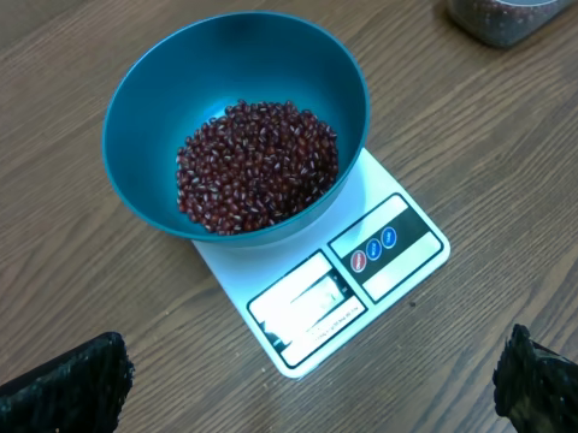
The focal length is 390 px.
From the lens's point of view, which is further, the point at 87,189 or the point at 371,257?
the point at 87,189

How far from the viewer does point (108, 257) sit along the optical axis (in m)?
0.34

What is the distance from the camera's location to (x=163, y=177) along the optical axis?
0.29 metres

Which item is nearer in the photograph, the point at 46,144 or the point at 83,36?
the point at 46,144

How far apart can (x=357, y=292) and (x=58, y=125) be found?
33.3 cm

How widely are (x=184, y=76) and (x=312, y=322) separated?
0.666ft

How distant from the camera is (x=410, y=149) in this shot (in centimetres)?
32.9

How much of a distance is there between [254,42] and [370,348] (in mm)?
238

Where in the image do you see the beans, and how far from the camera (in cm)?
[257,162], 28.1 cm

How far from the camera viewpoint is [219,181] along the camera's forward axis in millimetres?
281

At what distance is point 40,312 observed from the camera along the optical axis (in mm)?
326

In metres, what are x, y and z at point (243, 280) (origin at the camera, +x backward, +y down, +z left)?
(-0.290, 0.047, 0.032)

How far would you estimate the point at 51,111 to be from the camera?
1.343ft

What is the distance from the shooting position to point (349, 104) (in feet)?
0.87

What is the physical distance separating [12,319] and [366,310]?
11.05 inches

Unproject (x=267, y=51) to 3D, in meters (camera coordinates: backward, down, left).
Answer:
(-0.295, -0.124, 0.015)

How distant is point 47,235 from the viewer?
0.35 m

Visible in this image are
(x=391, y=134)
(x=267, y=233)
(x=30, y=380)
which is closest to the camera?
(x=30, y=380)
